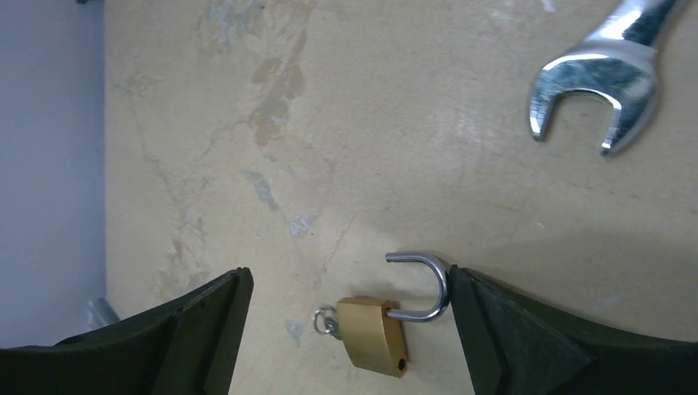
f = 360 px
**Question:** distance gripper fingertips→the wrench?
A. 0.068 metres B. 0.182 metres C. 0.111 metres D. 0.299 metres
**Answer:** C

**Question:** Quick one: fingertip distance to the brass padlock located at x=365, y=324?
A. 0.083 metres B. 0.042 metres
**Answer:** B

